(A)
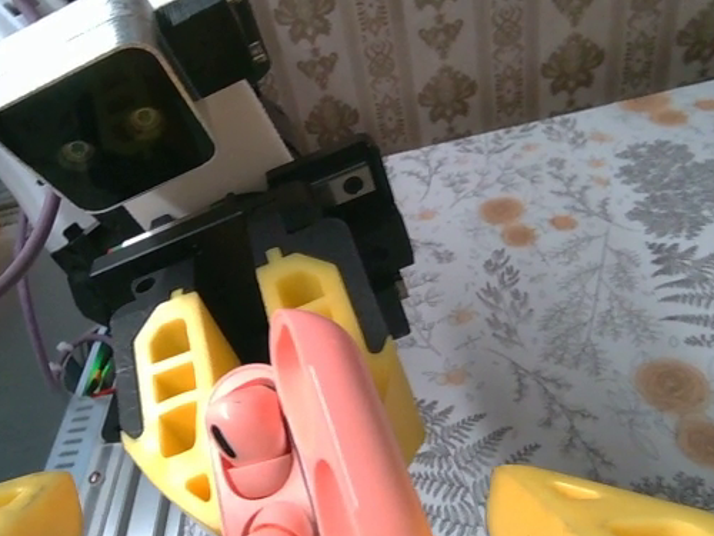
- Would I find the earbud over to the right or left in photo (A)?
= left
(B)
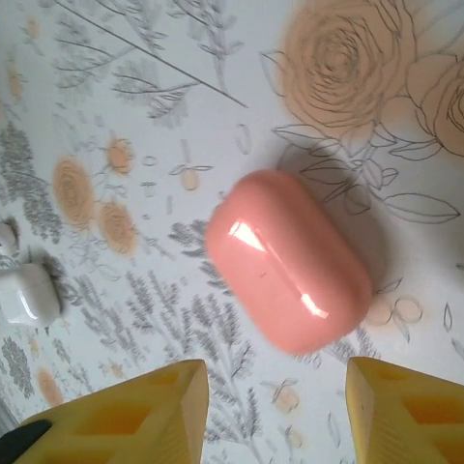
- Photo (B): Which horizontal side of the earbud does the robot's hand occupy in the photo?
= right
